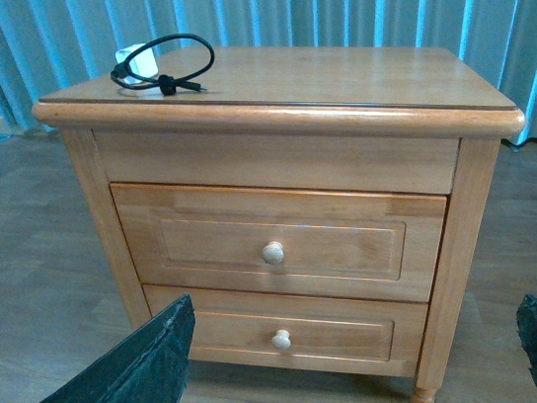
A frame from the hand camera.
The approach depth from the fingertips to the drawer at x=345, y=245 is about 29.1 cm.
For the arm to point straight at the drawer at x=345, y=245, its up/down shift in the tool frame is 18.0 cm down.
